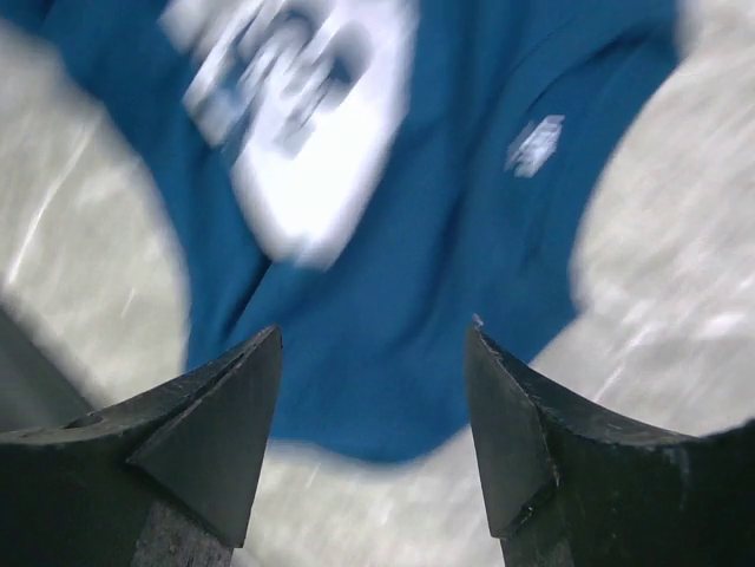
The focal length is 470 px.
(1) Moving forward 7 centimeters along where it's aimed, does the hand stay short of the t-shirt at 472,213?
Solution: yes
(2) can u tell if the t-shirt at 472,213 is left or right of gripper
Solution: Easy: right.
